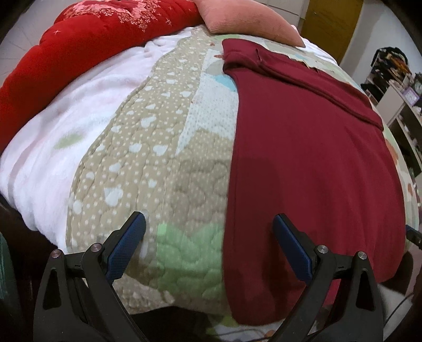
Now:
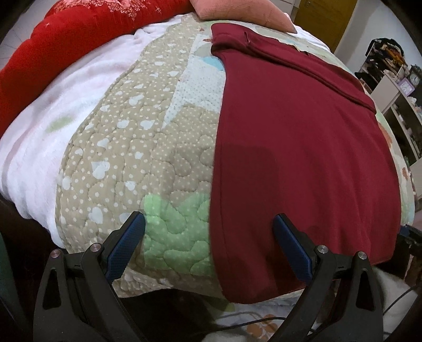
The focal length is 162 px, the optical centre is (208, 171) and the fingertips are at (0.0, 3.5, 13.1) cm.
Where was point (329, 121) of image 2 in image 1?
[338, 143]
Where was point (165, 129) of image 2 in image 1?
[179, 155]
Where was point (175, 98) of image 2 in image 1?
[189, 122]
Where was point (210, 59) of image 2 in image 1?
[222, 78]
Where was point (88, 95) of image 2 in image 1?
[98, 111]
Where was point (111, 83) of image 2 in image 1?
[122, 100]
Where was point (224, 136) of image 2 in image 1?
[238, 166]
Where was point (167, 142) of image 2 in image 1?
[181, 171]
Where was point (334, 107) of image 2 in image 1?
[342, 127]
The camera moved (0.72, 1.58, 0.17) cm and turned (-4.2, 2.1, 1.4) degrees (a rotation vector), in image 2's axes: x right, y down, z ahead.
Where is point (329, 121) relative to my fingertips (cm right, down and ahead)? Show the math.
Match in image 1: (338, 143)
Lens distortion: too large to triangulate
Depth by eye ≈ 17.3 cm
Right of the camera ≈ 17.1 cm
Down from the camera ≈ -7.1 cm
From the fingertips = (right, down, depth) - fingertips = (17.1, -7.1, 17.3) - (0.0, 3.5, 13.1) = (17.1, -10.6, 4.2) cm
Would the fingertips close on that exact spot? no
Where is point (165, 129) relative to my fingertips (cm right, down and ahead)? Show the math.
Match in image 1: (179, 155)
Lens distortion: too large to triangulate
Depth by eye ≈ 15.0 cm
Right of the camera ≈ -4.2 cm
Down from the camera ≈ -4.2 cm
From the fingertips = (right, down, depth) - fingertips = (-4.2, -4.2, 15.0) - (0.0, 3.5, 13.1) = (-4.2, -7.7, 1.9) cm
Would the fingertips close on that exact spot? no
